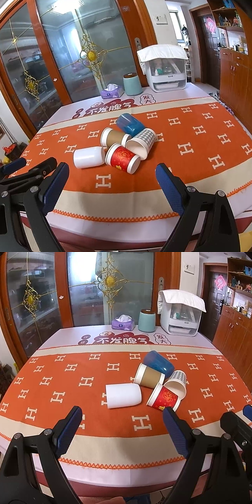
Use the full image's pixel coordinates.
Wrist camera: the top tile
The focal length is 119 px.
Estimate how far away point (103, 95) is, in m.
0.875
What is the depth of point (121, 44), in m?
0.759
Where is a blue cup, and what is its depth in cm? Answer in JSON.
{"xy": [129, 124], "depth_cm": 43.6}
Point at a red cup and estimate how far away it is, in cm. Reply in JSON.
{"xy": [123, 159], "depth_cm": 31.8}
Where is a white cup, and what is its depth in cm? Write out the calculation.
Location: (89, 159)
Edges: (87, 147), (90, 167)
Apparent span = sqrt((90 - 87)**2 + (167 - 147)**2) = 20 px
True span ~ 6.5 cm
Distance from the camera = focal length * true span / apparent span = 119 * 6.5 / 20 = 38.7 cm
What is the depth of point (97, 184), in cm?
33.8
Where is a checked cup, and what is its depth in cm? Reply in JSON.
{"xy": [141, 142], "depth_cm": 33.2}
